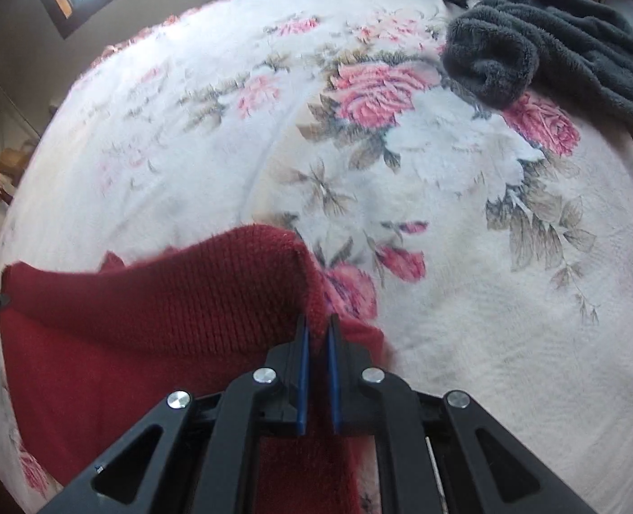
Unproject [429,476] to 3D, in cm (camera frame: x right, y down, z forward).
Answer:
(2.1, 4.2, 3.7)

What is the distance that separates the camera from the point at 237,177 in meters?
0.28

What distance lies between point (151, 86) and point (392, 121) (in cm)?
57.4

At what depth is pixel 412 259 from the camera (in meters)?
0.20

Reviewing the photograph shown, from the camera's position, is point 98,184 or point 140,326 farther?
point 98,184

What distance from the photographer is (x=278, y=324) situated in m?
0.12

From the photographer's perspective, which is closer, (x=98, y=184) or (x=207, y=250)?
(x=207, y=250)

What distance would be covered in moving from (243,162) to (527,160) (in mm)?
305

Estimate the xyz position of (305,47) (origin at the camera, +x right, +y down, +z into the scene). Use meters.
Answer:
(-0.019, -0.355, 0.371)

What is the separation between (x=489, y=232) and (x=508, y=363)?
0.339 feet

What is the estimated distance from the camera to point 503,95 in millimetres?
229

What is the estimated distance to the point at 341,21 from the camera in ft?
1.28

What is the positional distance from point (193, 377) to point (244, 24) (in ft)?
2.40

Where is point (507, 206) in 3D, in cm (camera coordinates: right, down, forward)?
(16.2, -4.3, 19.4)

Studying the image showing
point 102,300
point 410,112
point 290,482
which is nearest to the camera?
point 290,482

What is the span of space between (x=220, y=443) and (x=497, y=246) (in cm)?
21.8

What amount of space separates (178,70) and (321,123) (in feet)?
1.50

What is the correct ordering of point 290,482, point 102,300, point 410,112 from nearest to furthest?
point 290,482
point 102,300
point 410,112

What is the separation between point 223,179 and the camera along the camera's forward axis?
28.8cm

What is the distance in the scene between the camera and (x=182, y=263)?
0.443 ft

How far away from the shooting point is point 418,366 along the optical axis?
0.17 metres

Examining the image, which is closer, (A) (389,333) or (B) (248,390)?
(B) (248,390)

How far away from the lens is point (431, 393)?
0.516 feet
